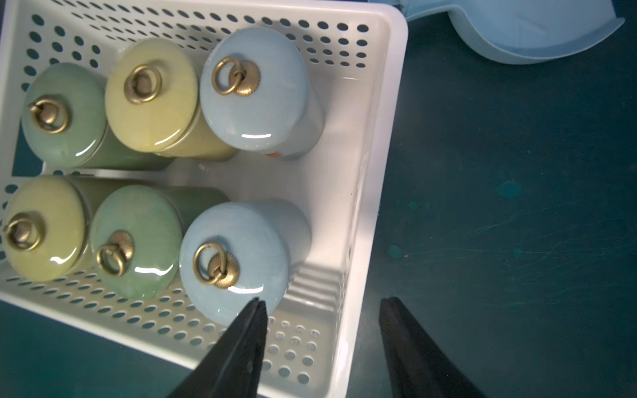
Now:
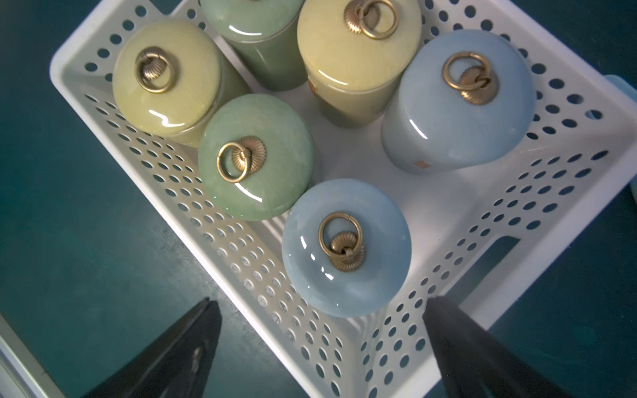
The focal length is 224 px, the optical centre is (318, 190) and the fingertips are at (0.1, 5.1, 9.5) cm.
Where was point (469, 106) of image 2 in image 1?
[249, 97]
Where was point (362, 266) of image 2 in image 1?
[241, 273]
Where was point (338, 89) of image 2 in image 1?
[170, 145]
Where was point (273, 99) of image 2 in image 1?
[122, 191]
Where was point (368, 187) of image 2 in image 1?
[219, 209]
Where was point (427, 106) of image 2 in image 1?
[230, 117]
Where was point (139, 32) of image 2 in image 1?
[5, 210]
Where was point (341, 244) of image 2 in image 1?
[215, 268]
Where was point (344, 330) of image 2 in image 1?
[323, 320]
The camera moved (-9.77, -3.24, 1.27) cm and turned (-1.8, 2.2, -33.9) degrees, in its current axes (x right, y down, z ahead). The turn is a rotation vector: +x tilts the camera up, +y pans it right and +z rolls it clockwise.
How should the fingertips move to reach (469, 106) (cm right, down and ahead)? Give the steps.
Same point in image 1: (249, 97)
Lens distortion: small
Without the rotation = (249, 97) rotated by (1.8, -2.2, 33.9) degrees = (306, 62)
Parallax in x = 306 - 469 = -163 px
Pixels from centre = 306 - 318 = -12 px
Depth = (focal length * move right - pixels from centre * move ahead) / parallax = (224 * (-9.77) - (-12) * 1.27) / (-163) = (-2188.48 - (-15.24)) / (-163) = -2173.24 / (-163) = 13.3 cm
Right of the camera ≈ 9.0 cm
Down from the camera ≈ -4.6 cm
From the fingertips = (right, down, depth) - fingertips = (9.0, -4.6, 13.3) - (0.1, 5.1, 9.5) = (8.9, -9.7, 3.8) cm
Is that point where the fingertips would close? no
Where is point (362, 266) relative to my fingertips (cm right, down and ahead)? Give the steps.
Same point in image 1: (241, 273)
Lens distortion: small
Without the rotation = (241, 273) rotated by (1.8, -2.2, 33.9) degrees = (201, 207)
Parallax in x = 201 - 362 = -161 px
Pixels from centre = 201 - 318 = -117 px
Depth = (focal length * move right - pixels from centre * move ahead) / parallax = (224 * (-9.77) - (-117) * 1.27) / (-161) = (-2188.48 - (-148.59)) / (-161) = -2039.89 / (-161) = 12.7 cm
Right of the camera ≈ 2.5 cm
Down from the camera ≈ 4.0 cm
From the fingertips = (right, down, depth) - fingertips = (2.5, 4.0, 12.7) - (0.1, 5.1, 9.5) = (2.4, -1.1, 3.2) cm
Is that point where the fingertips would close? no
